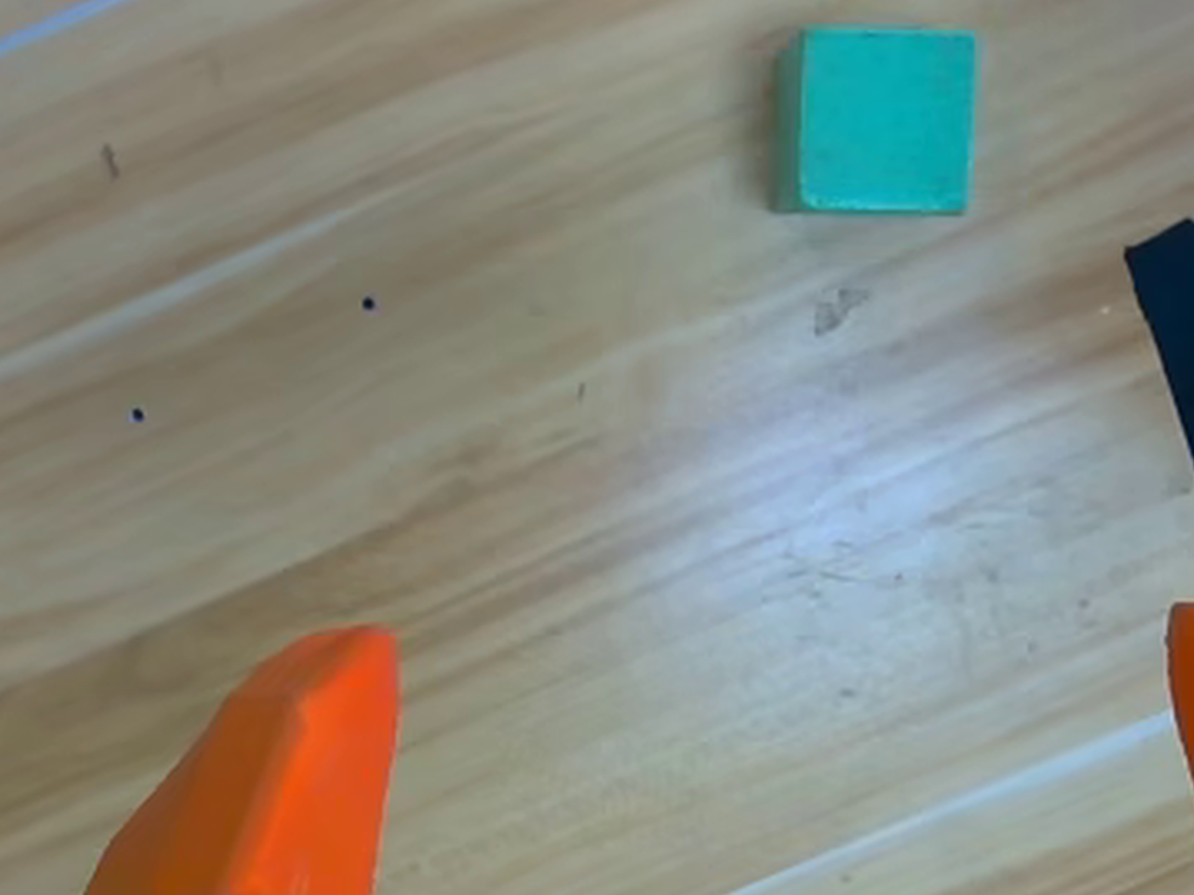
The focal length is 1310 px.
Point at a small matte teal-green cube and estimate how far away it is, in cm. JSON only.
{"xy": [876, 101], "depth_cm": 29.5}
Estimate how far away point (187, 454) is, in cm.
34.2
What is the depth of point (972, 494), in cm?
36.2
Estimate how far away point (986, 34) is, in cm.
33.2
